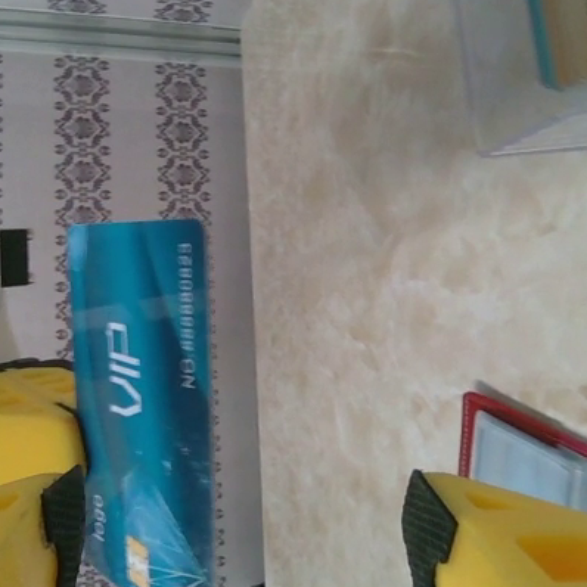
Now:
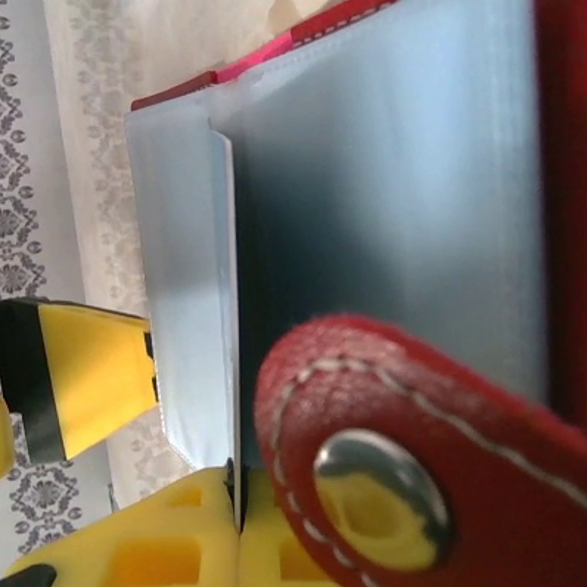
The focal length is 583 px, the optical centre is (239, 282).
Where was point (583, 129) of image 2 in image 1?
out of view
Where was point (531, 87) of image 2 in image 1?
out of view
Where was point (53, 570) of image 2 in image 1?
on the gripper
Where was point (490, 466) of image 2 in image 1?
out of view
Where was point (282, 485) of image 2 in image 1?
on the gripper
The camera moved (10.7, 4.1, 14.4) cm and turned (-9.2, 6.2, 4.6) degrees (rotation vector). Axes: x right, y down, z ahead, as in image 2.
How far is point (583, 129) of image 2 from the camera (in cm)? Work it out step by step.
In image 1: out of view, so can't triangulate
Depth ≈ 5.4 cm
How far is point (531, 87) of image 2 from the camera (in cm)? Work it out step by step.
In image 1: out of view, so can't triangulate
Depth ≈ 5.8 cm
